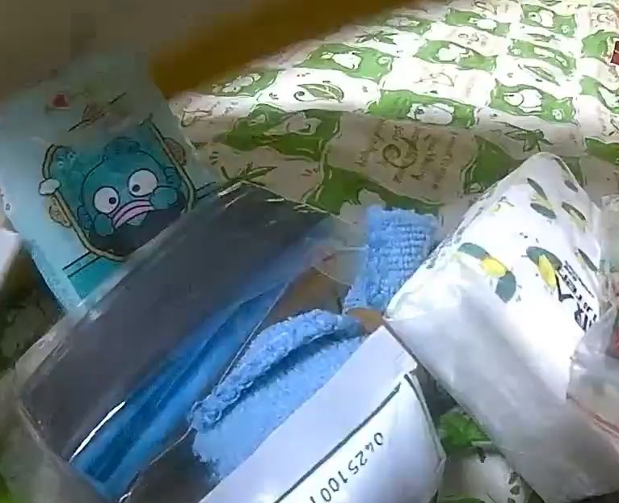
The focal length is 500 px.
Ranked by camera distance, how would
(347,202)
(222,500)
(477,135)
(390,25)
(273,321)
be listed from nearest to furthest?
1. (222,500)
2. (273,321)
3. (347,202)
4. (477,135)
5. (390,25)

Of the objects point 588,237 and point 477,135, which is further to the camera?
point 477,135

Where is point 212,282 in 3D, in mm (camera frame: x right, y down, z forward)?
(-20, 6, 104)

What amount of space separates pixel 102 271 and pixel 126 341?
3.7 centimetres

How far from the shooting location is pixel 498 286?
0.076m

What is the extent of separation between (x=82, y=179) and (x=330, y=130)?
9.5cm

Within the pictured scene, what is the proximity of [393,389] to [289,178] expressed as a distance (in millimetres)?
105

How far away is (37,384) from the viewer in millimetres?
91

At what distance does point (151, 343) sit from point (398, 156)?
12.1 cm

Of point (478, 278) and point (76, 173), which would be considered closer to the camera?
point (478, 278)

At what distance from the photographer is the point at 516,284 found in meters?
0.076

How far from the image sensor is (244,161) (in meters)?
0.180

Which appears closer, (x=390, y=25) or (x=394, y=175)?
(x=394, y=175)

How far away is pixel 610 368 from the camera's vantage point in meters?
0.071

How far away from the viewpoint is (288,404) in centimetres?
8.1

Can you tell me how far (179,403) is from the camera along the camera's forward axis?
0.087 meters

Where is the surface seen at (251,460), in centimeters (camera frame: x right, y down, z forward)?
(-0.9, 3.2, 7.1)

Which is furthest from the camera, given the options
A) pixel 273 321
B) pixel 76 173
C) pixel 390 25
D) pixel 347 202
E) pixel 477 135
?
pixel 390 25

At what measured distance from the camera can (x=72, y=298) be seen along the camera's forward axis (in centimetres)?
11.8

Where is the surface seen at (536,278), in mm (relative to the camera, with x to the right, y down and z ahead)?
(38, 3, 78)

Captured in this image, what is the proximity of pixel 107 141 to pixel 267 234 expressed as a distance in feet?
0.209

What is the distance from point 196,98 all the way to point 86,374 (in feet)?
0.533

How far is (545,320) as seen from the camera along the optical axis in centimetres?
7.4
